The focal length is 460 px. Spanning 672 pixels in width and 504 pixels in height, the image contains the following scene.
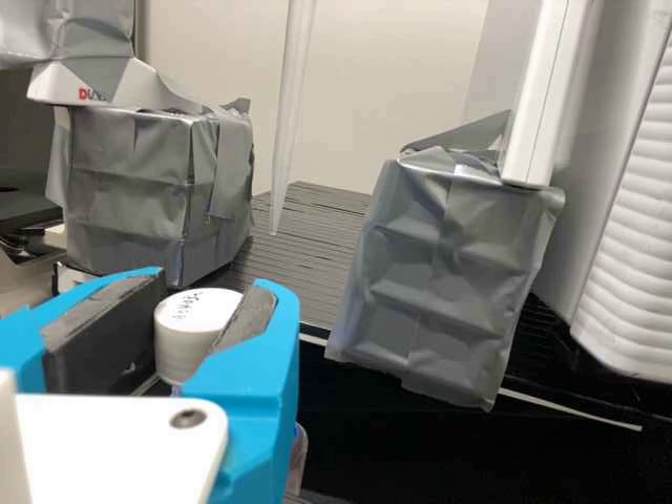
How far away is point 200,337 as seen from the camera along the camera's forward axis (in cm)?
11.1

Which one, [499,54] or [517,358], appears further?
[499,54]

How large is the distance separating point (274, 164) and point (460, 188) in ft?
0.312

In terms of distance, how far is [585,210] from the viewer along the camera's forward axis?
238 mm

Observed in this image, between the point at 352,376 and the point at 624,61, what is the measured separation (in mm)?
222

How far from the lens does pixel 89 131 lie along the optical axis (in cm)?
29.3

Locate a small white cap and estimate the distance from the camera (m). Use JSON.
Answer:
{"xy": [194, 334], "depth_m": 0.111}

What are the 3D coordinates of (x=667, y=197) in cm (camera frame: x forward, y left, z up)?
(18.5, -13.2, 2.2)

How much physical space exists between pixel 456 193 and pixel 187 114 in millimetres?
180

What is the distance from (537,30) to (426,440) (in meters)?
0.229

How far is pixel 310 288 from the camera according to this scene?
0.349 metres

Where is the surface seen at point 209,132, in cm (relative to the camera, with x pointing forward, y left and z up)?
(30.0, 8.2, 7.8)

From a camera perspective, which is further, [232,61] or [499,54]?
[232,61]

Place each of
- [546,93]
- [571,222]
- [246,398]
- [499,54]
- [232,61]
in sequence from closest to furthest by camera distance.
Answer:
[246,398], [546,93], [571,222], [499,54], [232,61]

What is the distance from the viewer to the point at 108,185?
0.972 ft

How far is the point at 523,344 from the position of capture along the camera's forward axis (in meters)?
0.304

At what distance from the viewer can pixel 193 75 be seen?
0.808 metres

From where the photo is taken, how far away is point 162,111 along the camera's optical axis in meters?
0.304
